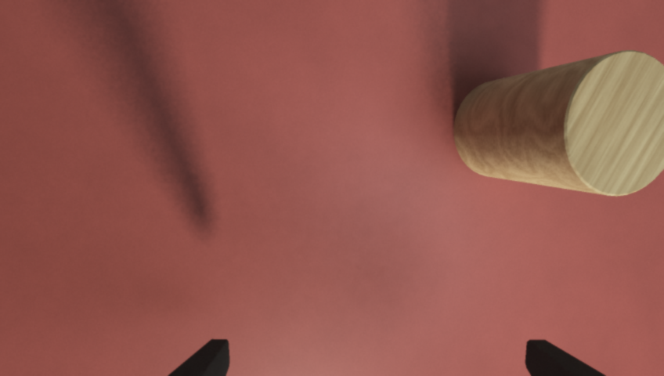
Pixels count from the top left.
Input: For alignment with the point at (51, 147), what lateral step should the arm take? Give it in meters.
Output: Left by 0.114m
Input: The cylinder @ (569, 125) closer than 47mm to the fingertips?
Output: No
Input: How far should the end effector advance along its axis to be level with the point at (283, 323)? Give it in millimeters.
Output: 30mm
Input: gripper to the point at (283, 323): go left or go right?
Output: Left
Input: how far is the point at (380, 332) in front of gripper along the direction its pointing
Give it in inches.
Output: 1.6in
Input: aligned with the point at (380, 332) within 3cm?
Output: Yes
